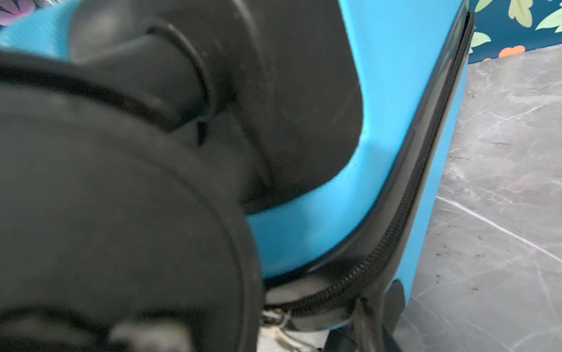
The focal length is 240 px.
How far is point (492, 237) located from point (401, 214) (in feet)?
0.56

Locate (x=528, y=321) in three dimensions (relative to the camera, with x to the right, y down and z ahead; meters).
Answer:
(0.166, 0.091, 0.147)

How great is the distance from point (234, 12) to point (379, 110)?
46mm

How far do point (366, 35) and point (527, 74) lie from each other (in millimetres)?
382

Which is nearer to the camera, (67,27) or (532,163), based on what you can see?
(67,27)

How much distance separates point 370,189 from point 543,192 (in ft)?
0.76

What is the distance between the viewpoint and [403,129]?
85 millimetres

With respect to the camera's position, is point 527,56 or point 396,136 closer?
point 396,136

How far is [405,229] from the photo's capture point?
0.09 metres

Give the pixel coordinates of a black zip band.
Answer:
(410, 195)

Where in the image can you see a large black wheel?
(92,207)

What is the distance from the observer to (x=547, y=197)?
0.610 ft

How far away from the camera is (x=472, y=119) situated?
0.28m

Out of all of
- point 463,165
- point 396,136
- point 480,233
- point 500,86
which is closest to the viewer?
point 396,136

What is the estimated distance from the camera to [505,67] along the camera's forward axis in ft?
1.01

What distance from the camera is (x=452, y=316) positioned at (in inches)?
6.62

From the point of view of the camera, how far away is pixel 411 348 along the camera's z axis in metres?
0.17

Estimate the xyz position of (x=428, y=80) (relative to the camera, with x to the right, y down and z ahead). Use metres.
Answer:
(0.068, -0.041, 0.104)

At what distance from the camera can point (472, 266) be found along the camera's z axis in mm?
181
